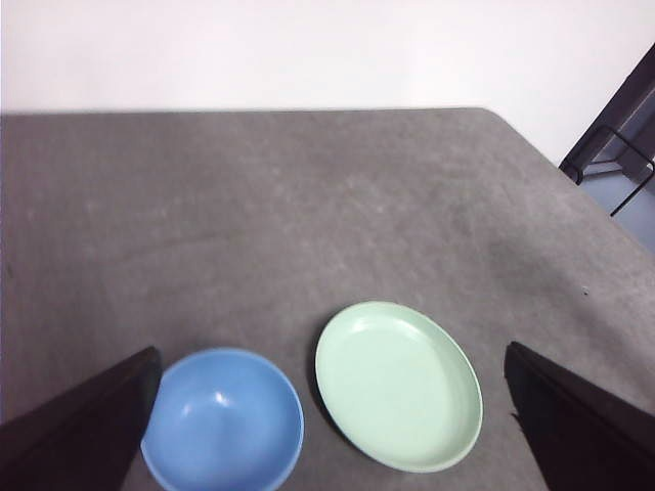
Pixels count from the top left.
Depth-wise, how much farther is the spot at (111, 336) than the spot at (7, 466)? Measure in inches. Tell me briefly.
Estimated 15.7 inches.

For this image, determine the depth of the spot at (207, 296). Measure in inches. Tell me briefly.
Maybe 21.2 inches.

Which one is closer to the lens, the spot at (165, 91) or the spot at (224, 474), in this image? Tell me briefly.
The nearer one is the spot at (224, 474).

